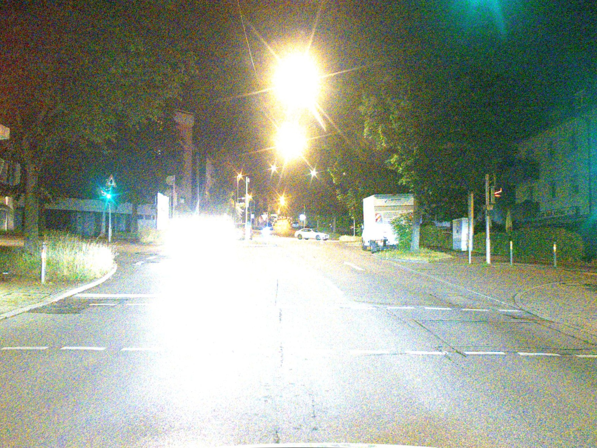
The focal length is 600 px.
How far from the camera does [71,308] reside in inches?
427

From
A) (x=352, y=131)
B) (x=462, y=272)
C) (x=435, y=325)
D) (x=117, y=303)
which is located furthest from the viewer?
(x=352, y=131)

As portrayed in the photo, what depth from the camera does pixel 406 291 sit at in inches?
564

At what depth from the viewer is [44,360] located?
673cm

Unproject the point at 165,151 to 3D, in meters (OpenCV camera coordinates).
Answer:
(-10.87, -5.67, 49.39)

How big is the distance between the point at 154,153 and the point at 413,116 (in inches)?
1146

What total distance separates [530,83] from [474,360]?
76.0 ft

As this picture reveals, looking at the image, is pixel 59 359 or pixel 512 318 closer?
pixel 59 359

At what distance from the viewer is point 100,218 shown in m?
61.9

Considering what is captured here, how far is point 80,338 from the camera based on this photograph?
804 cm

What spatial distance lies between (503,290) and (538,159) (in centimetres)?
3308

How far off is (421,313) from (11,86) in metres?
14.6

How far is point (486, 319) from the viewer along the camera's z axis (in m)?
10.2

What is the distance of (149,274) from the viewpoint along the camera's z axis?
1781cm

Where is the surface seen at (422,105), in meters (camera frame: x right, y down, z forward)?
(5.70, -5.23, 27.76)

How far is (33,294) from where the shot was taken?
11966 mm

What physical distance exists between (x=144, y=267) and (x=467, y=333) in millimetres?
13746

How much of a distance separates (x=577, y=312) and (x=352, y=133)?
33326mm

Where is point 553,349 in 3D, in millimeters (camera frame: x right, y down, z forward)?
(3254, 1522, 7683)

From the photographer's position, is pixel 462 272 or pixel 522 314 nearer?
pixel 522 314

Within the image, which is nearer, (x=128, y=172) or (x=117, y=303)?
(x=117, y=303)

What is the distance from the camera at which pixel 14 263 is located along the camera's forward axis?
1616cm

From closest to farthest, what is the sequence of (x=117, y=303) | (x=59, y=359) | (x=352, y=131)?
1. (x=59, y=359)
2. (x=117, y=303)
3. (x=352, y=131)
